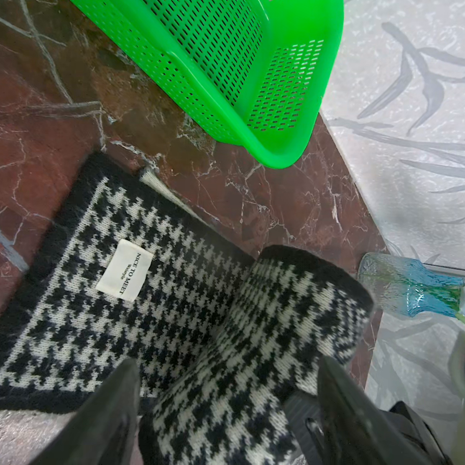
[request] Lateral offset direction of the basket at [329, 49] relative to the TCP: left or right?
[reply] right
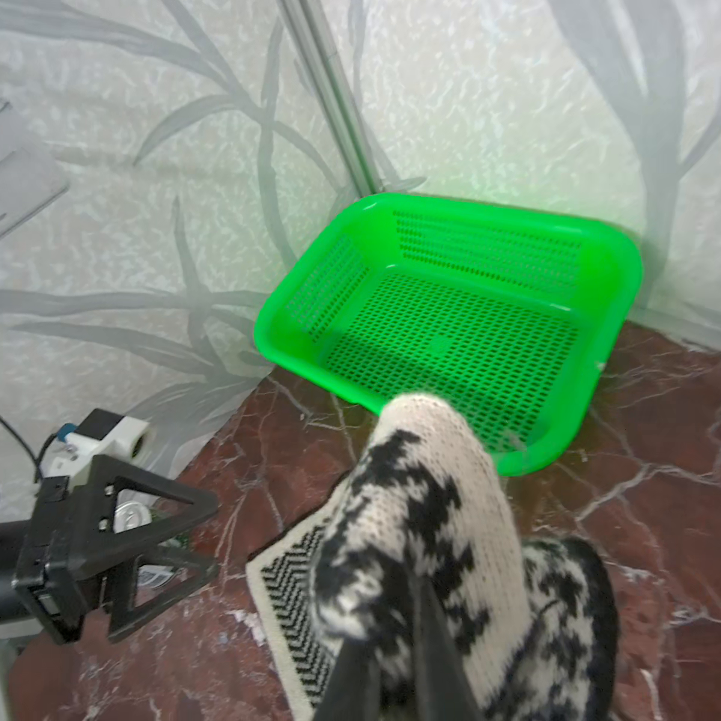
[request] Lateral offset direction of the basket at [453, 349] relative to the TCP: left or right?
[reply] right
